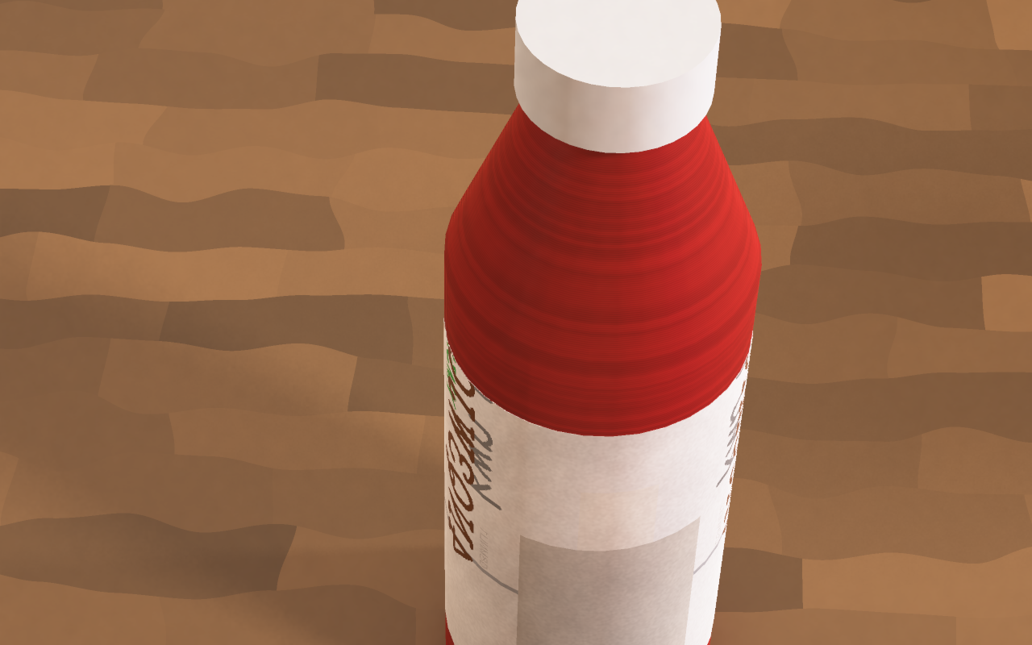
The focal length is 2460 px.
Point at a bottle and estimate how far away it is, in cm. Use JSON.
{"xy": [597, 339], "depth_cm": 37.7}
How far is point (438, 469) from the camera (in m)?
0.509
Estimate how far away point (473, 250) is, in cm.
38.4
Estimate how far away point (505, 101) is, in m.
0.583
